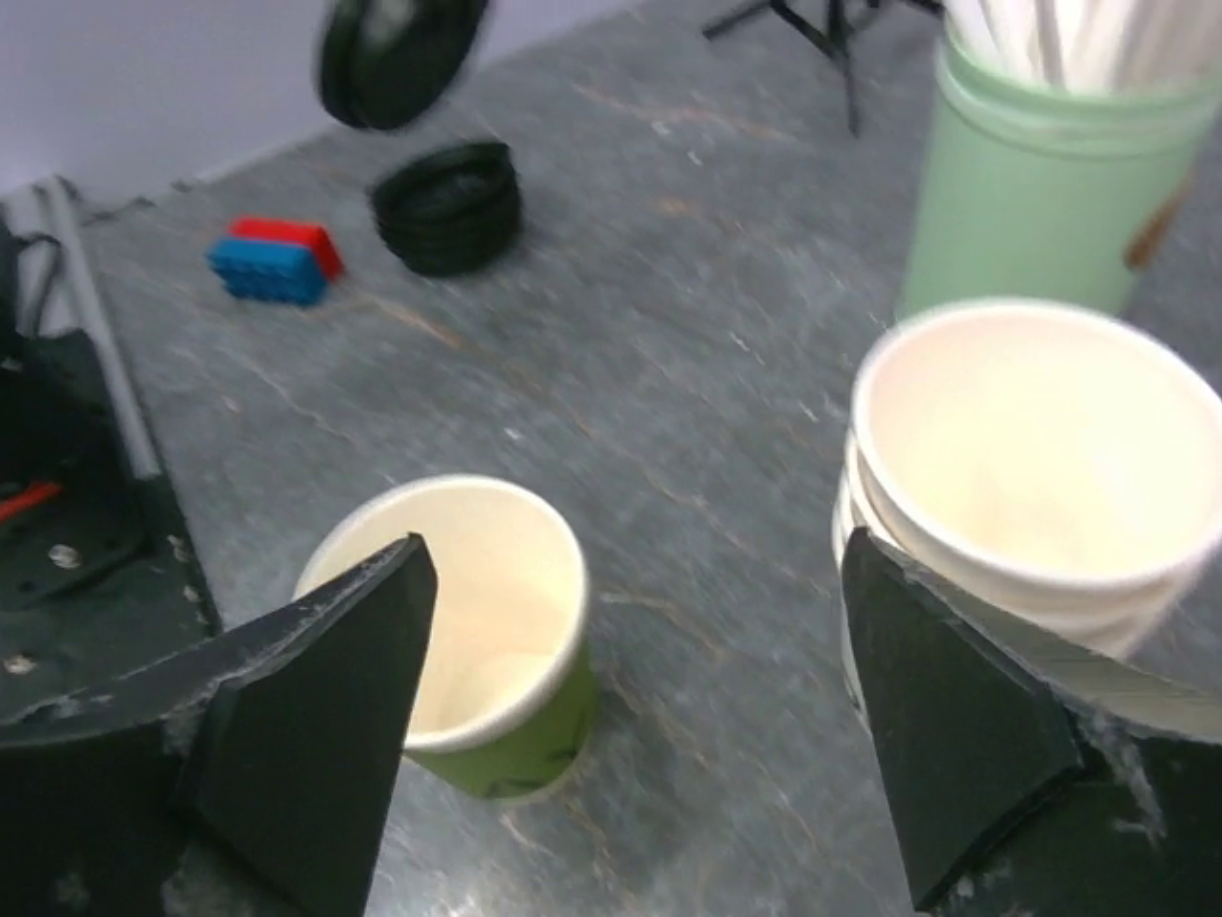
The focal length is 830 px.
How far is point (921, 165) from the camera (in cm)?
53.2
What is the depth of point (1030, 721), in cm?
7.8
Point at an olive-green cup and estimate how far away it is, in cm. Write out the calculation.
Pixel: (1056, 167)
Opposite edges: (922, 172), (1172, 215)
Size in pixels = √((1172 - 922)² + (215 - 172)²) = 254 px
Actual size ≈ 10.2 cm
Distance = focal length · actual size / size in pixels = 830 · 10.2 / 254 = 33.3 cm
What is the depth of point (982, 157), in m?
0.327
